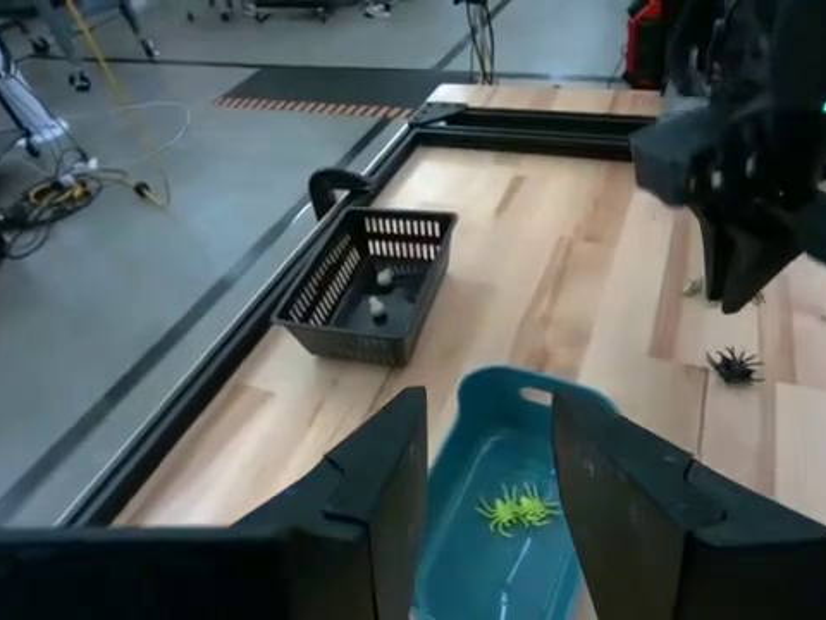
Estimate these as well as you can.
Operator: Which side of the small dark spider located at column 735, row 364 do I nudge, right or left, so it ends up farther from the middle of the image?
Robot: left
Operator: If this photo were rotated 360 degrees, which side would the small dark spider located at column 735, row 364 be on, left or right?
Robot: right
